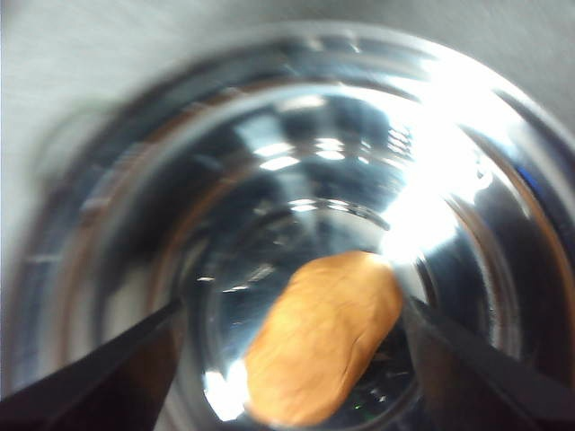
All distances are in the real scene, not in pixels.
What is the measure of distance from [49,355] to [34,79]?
0.939 ft

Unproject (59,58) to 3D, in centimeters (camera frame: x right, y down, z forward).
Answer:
(-20.6, -13.6, 35.7)

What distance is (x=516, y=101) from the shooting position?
0.457 ft

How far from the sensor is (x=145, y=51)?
13.45 inches

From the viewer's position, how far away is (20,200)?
1.086ft

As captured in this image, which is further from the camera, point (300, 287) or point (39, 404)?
point (300, 287)

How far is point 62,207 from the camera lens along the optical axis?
181 mm

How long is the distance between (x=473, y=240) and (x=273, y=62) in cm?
12.3

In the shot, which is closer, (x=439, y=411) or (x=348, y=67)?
(x=439, y=411)

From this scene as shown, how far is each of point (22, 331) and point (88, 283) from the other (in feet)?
0.11

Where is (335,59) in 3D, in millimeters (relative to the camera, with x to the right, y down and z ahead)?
(17, -65, 171)

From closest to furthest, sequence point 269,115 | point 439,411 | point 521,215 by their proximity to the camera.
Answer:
point 439,411 < point 521,215 < point 269,115

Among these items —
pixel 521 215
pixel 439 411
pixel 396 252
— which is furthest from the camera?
pixel 396 252

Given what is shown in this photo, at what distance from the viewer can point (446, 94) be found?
156 mm

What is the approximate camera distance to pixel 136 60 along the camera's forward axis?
34.1 cm

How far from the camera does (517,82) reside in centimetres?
27.8

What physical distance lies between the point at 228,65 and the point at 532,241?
0.475 feet

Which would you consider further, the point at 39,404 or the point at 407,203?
the point at 407,203

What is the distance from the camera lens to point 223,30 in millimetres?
333

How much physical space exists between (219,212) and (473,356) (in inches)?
6.96

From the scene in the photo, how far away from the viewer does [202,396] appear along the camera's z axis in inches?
9.16

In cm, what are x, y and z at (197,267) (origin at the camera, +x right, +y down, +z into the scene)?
(-6.0, 3.2, 24.7)

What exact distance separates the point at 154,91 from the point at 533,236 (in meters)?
0.17
